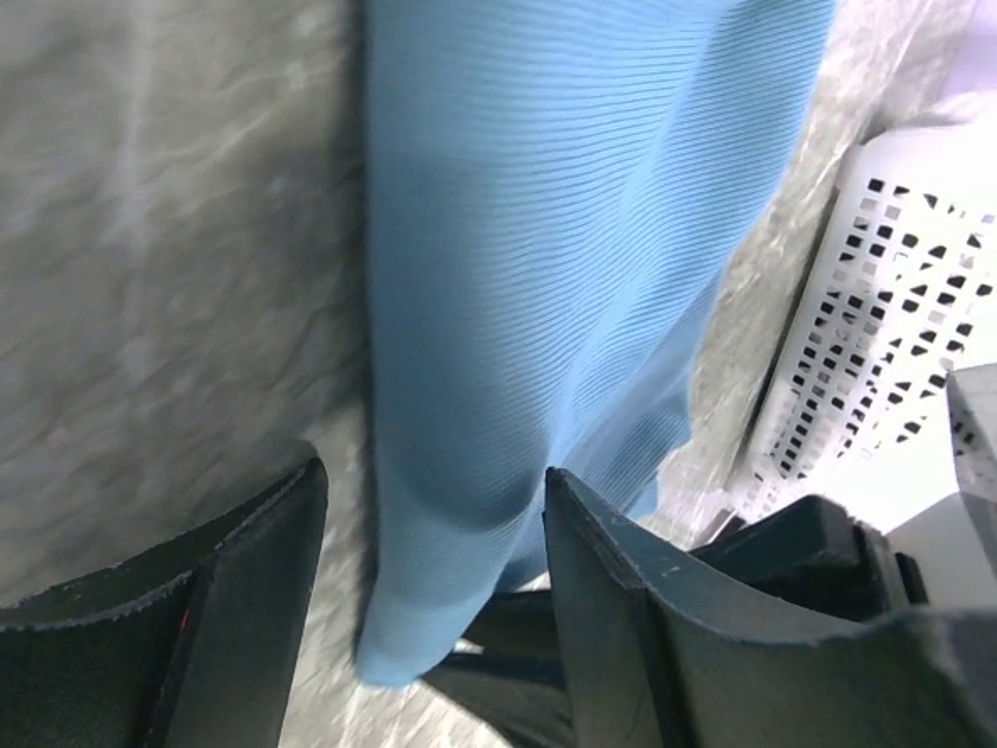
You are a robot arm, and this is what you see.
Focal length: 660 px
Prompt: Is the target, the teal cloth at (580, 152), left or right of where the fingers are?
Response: Right

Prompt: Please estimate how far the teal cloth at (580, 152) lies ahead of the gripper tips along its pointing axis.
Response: 28 millimeters

